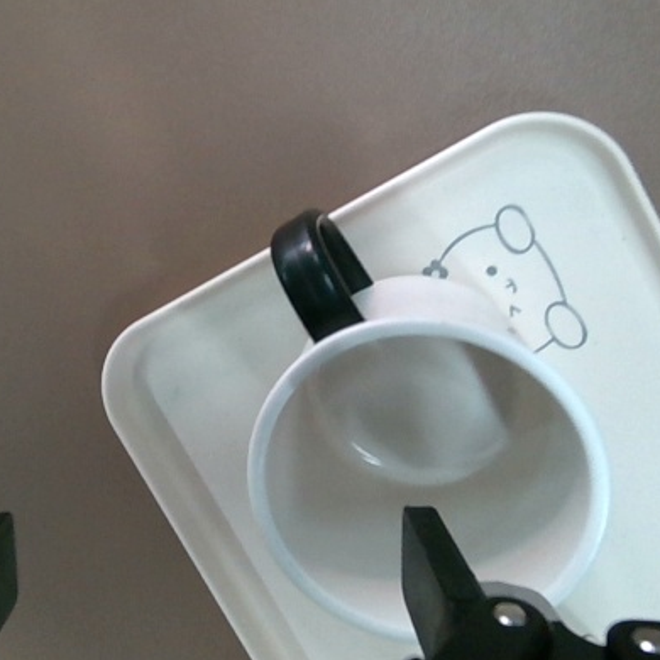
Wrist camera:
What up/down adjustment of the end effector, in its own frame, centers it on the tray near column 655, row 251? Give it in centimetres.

6.5 centimetres up.

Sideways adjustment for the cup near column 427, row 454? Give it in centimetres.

7.9 centimetres to the right.

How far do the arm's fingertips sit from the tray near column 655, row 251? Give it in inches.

7.1 inches.

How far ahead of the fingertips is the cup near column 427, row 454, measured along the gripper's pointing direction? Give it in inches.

3.7 inches.

